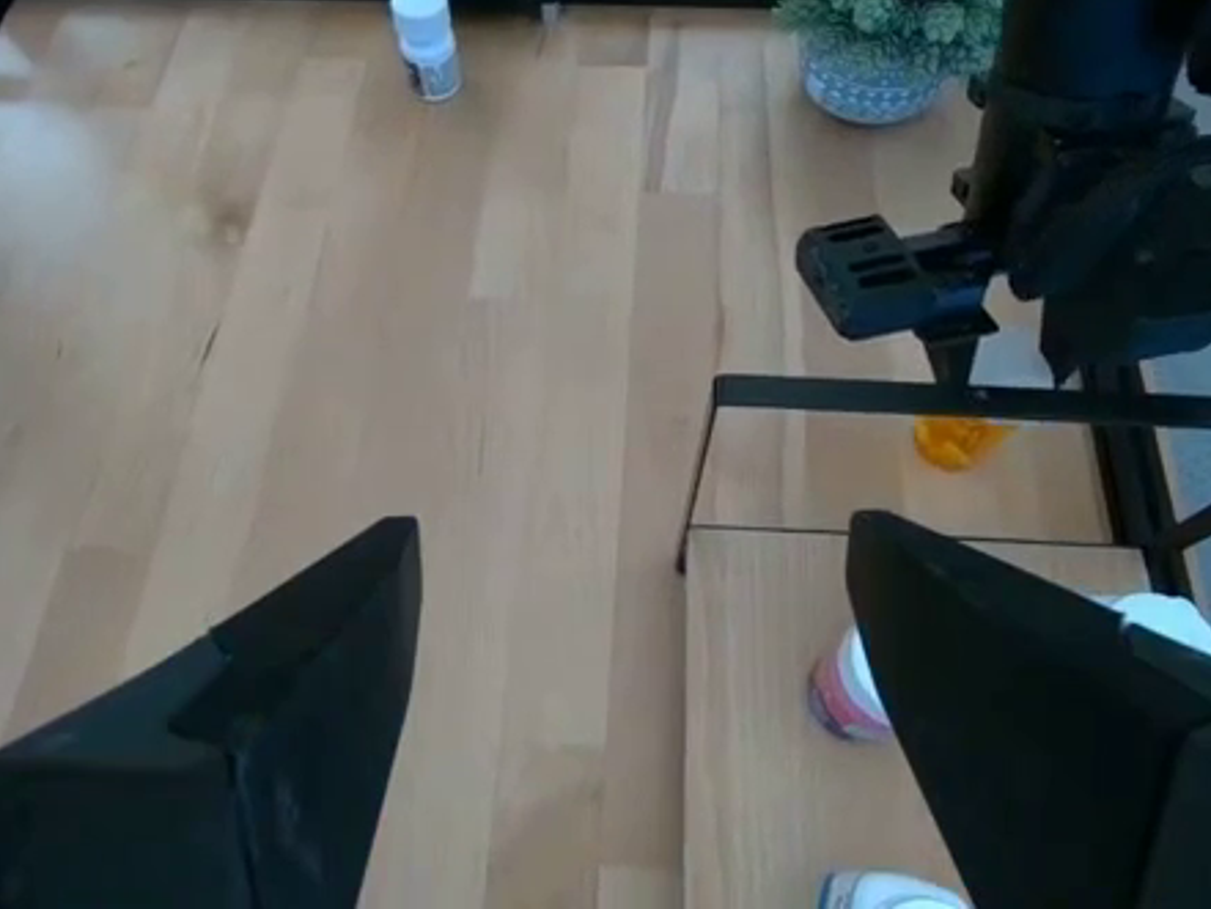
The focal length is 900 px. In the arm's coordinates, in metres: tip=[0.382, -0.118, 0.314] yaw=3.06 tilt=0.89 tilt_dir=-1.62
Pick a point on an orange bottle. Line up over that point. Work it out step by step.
Orange bottle: at (948, 438)
Spot straight below the gripper: (612, 825)
Error right in the image: about 0.172 m
Error up in the image: about 0.173 m
Image right, in the arm's axes = (cos(yaw), sin(yaw)) = (cos(3.06), sin(3.06)) = (-0.997, 0.082)
Image up, in the arm's axes = (-sin(yaw), cos(yaw)) = (-0.082, -0.997)
Move = error right * image right + error up * image up = 0.172 * (-0.997, 0.082) + 0.173 * (-0.082, -0.997) = (-0.186, -0.158) m
Target = tip + move = (0.382, -0.118) + (-0.186, -0.158) = (0.196, -0.276) m
Distance to move = sqrt((-0.186)^2 + (-0.158)^2) = 0.244 m
Lined up before the move (within 0.02 m)? 0.244 >= 0.02, so no
